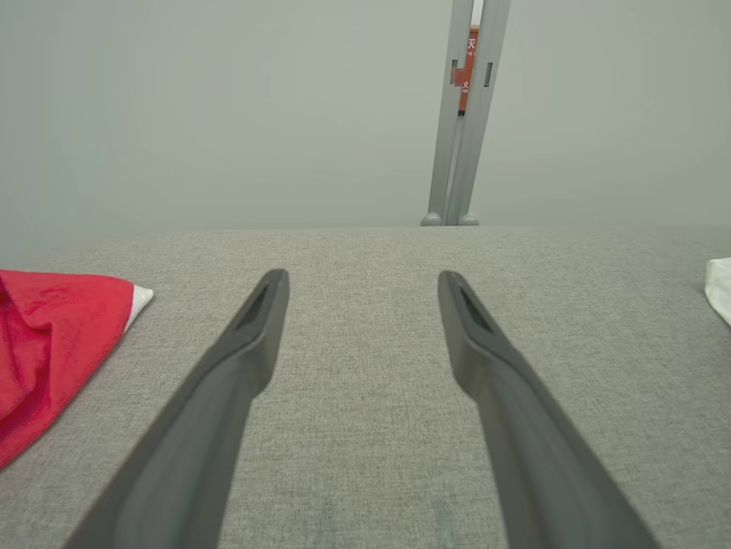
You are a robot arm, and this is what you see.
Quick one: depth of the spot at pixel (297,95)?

0.572 m

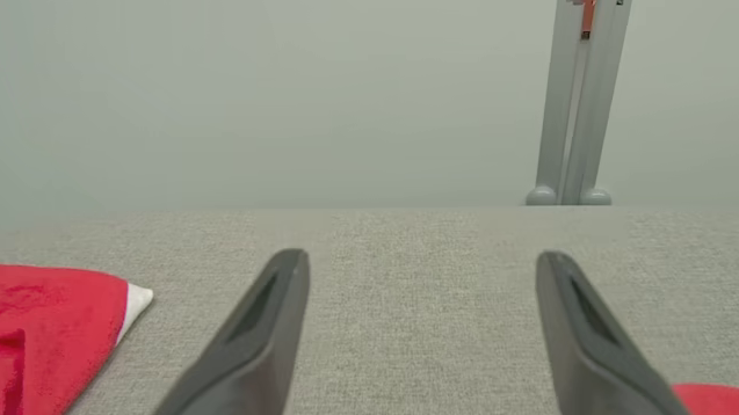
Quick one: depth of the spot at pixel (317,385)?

0.256 m

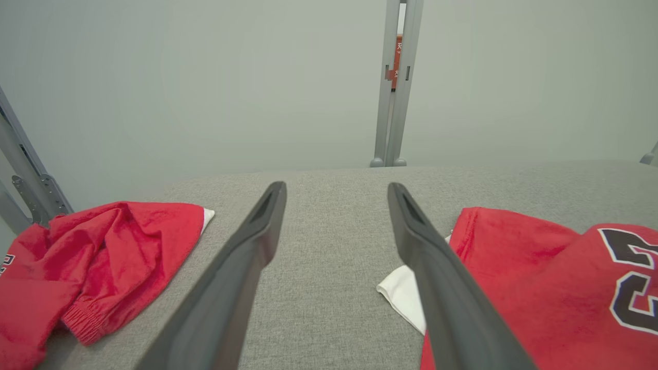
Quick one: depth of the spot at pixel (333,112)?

0.677 m

